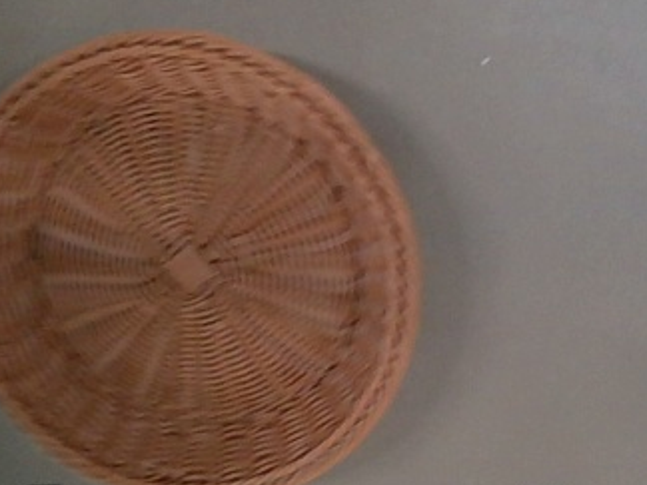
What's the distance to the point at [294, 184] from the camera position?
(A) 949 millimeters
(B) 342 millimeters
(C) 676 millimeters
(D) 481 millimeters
(D)

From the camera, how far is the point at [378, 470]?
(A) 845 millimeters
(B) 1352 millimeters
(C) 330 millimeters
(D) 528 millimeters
(D)

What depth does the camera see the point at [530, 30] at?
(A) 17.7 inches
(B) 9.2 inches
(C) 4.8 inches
(A)

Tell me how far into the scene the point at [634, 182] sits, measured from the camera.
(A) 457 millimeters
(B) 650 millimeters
(A)

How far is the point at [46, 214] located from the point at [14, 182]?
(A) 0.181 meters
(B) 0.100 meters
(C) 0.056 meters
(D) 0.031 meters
(D)

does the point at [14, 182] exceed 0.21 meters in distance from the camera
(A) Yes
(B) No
(A)

